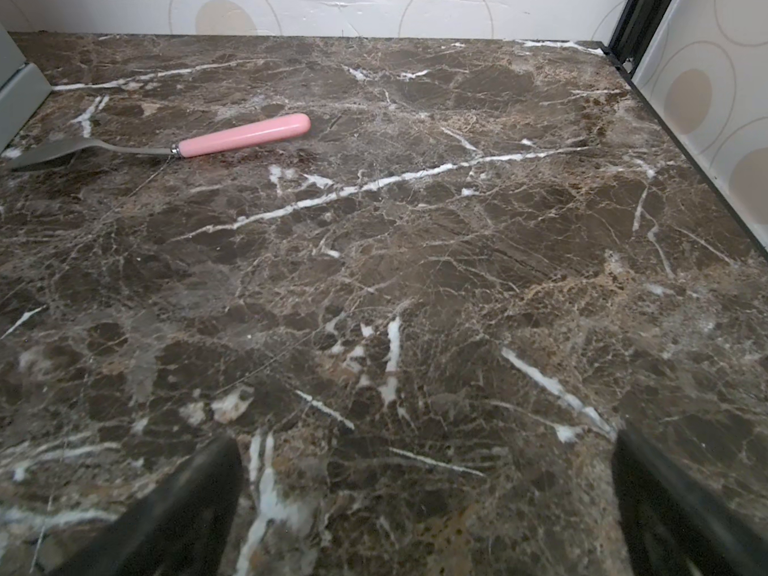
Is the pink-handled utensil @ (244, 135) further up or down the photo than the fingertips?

Up

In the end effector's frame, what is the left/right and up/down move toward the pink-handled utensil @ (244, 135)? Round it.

Left by 0.11 metres, then up by 0.03 metres

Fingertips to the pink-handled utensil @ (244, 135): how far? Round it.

Roughly 0.22 metres

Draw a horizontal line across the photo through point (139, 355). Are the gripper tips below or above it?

Below

